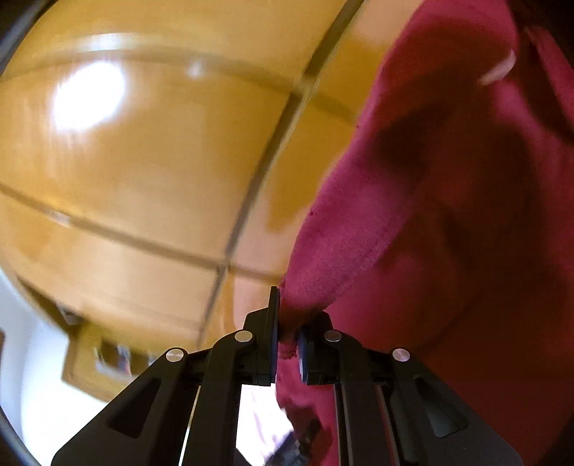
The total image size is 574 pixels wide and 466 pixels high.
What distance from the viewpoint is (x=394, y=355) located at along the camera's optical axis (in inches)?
2.49

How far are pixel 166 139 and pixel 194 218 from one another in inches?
5.51

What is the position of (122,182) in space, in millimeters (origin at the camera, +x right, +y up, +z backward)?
(-262, 90, -271)

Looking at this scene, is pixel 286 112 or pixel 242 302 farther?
pixel 242 302

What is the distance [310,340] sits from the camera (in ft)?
0.27

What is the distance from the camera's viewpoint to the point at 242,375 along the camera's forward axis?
6.3 cm

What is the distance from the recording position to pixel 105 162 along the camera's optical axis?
24.2 centimetres

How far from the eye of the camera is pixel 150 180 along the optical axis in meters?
0.28

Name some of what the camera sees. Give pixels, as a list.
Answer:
- blurred maroon garment (448, 215)

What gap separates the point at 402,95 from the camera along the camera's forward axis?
0.07 m

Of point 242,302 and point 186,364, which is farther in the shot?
point 242,302

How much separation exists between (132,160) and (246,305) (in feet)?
1.34

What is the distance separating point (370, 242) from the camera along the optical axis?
0.280 ft

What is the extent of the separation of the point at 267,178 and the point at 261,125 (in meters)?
0.08

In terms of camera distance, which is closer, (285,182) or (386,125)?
(386,125)

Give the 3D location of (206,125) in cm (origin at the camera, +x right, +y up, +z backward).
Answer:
(-10.1, 14.2, -23.7)

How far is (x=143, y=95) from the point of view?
195 mm

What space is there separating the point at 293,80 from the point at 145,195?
10.78 inches
